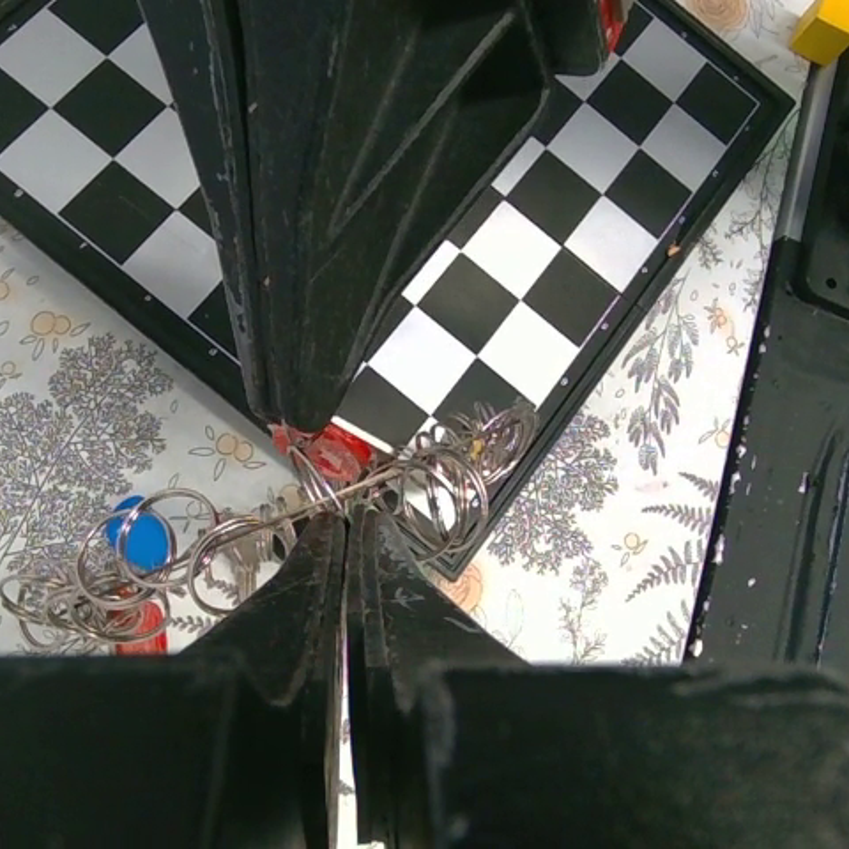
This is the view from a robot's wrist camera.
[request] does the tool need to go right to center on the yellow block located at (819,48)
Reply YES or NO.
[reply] YES
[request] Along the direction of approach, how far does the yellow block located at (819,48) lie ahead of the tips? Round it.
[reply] 36 cm
